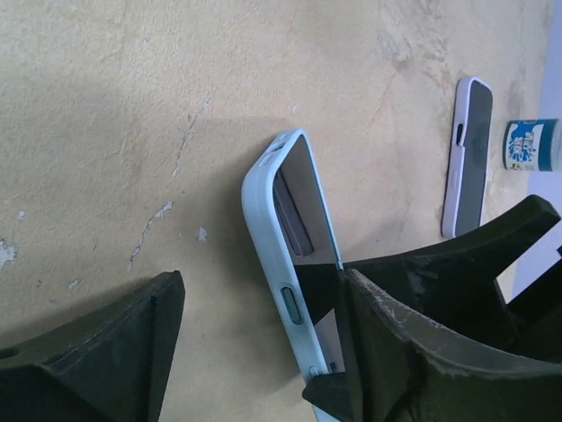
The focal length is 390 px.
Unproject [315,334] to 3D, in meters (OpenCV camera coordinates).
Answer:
(0.014, 0.050, 0.158)

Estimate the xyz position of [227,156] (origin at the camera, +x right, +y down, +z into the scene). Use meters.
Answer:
(-0.023, -0.024, 0.170)

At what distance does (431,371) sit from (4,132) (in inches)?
4.89

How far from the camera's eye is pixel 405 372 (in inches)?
3.06

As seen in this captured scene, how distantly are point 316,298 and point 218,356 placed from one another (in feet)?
0.175

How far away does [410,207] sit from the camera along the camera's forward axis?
1.014 feet

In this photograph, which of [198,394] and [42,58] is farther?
[198,394]

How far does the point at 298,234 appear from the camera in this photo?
185 mm

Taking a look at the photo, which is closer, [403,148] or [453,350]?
[453,350]

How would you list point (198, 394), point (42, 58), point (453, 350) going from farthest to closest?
point (198, 394) > point (42, 58) > point (453, 350)

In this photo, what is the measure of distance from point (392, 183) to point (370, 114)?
0.191 ft

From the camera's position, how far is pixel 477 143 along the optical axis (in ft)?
1.222

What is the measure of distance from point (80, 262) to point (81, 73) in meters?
0.062

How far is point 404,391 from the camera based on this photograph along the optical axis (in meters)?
0.079

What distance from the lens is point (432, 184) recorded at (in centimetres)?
33.5

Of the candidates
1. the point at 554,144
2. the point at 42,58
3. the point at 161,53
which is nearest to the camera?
the point at 42,58

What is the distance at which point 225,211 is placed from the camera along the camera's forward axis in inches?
6.78

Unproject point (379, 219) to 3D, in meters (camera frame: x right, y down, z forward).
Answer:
(0.070, 0.006, 0.275)

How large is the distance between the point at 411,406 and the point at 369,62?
0.704 ft

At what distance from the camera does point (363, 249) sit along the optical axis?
26.3 centimetres

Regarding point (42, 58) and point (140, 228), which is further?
point (140, 228)

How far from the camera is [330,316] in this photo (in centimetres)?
19.2
